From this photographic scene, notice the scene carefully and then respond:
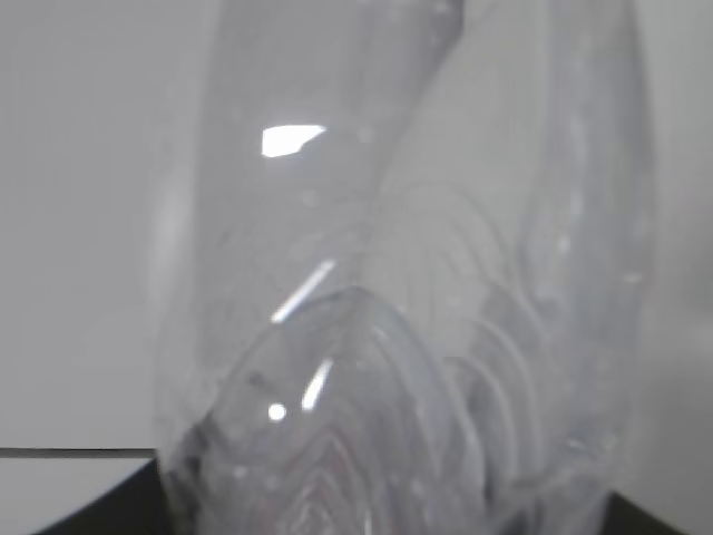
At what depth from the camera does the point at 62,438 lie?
1.198ft

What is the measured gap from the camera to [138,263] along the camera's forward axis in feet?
1.264

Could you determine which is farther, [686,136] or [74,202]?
[74,202]

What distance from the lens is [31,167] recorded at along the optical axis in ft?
1.228

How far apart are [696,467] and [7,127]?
16.95 inches

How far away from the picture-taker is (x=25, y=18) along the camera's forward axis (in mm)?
382

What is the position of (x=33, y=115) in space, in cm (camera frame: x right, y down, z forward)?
(-22.0, -9.2, 37.8)

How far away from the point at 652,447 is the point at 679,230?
89 millimetres

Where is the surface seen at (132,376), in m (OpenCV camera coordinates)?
(-0.155, 0.087, 0.380)

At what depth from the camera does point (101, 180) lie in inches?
15.18

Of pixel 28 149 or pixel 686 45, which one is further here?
pixel 28 149

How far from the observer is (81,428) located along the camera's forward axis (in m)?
0.369

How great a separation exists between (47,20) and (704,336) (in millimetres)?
434

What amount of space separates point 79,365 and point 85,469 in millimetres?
69

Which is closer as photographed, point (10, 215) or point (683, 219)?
point (683, 219)

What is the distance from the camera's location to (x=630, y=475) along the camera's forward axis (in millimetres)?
235

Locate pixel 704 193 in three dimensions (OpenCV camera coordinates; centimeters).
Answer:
(13.4, -2.1, 21.2)

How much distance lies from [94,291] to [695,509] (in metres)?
0.357

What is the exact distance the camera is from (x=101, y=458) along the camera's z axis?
1.217ft

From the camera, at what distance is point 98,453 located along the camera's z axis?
0.371 m

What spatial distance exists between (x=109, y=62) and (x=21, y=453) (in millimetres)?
271
